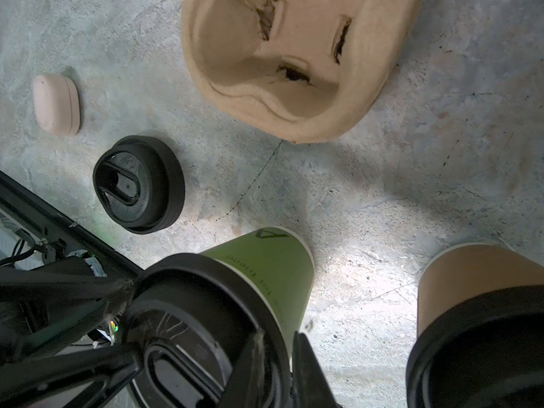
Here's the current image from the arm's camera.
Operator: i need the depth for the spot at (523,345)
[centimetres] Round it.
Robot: In camera coordinates, the spot at (523,345) has a depth of 7 cm.
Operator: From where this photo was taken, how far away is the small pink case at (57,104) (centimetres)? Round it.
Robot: The small pink case at (57,104) sits 26 cm from the camera.
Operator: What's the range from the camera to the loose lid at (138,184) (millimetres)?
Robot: In this image, the depth of the loose lid at (138,184) is roughly 229 mm.
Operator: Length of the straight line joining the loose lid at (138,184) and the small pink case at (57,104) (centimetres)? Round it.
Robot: The straight-line distance between the loose lid at (138,184) and the small pink case at (57,104) is 13 cm.
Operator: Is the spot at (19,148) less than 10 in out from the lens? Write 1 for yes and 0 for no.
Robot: 0
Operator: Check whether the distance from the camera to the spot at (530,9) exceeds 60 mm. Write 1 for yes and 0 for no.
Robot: 1
